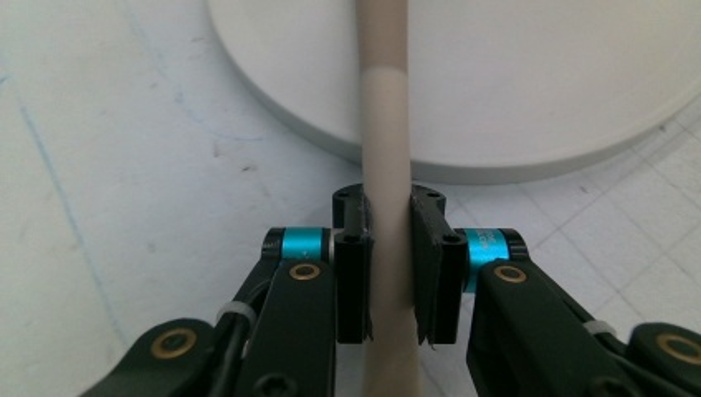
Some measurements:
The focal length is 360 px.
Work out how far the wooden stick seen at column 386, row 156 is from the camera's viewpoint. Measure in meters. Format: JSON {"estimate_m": 0.095}
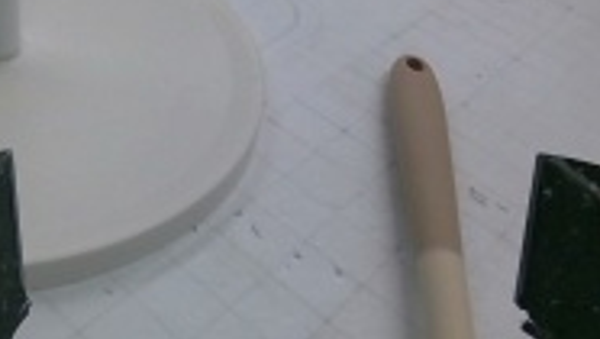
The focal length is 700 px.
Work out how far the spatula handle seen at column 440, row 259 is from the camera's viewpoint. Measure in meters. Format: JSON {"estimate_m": 0.237}
